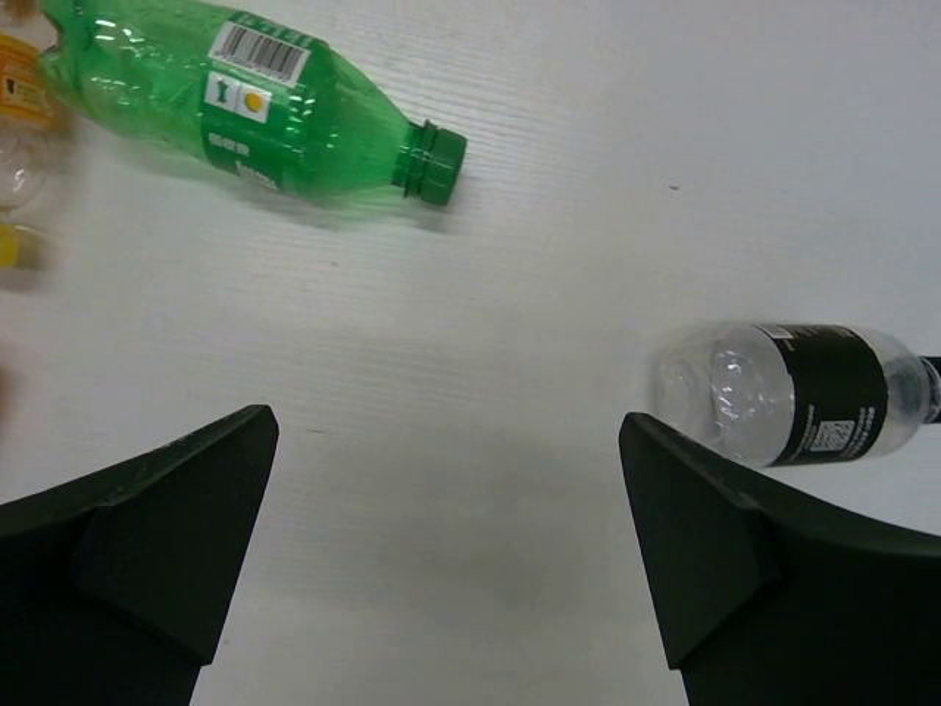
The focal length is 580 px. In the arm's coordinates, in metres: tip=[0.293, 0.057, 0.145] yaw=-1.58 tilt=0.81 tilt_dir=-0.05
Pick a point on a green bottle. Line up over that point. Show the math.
Green bottle: at (213, 81)
Spot straight below the gripper: (446, 375)
Gap right in the picture ≈ -0.083 m
Gap up in the picture ≈ 0.110 m
Picture right, in the arm's axes = (cos(yaw), sin(yaw)) = (cos(-1.58), sin(-1.58)) = (-0.009, -1.000)
Picture up, in the arm's axes = (-sin(yaw), cos(yaw)) = (1.000, -0.009)
Move = gap right × picture right + gap up × picture up = -0.083 × (-0.009, -1.000) + 0.110 × (1.000, -0.009) = (0.111, 0.082) m
Target = tip + move = (0.293, 0.057) + (0.111, 0.082) = (0.404, 0.139) m
Length of the move = √(0.111² + 0.082²) = 0.138 m
Lined up before the move (within 0.02 m)? 0.138 ≥ 0.02, so no
